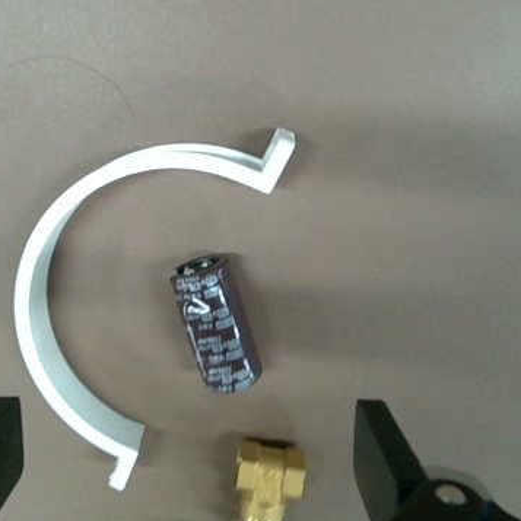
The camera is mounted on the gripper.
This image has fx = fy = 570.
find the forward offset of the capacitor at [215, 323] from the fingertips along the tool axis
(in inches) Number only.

3.9

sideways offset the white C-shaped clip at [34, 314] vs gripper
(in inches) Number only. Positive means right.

-3.3

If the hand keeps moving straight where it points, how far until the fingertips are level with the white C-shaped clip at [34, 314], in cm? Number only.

11.3

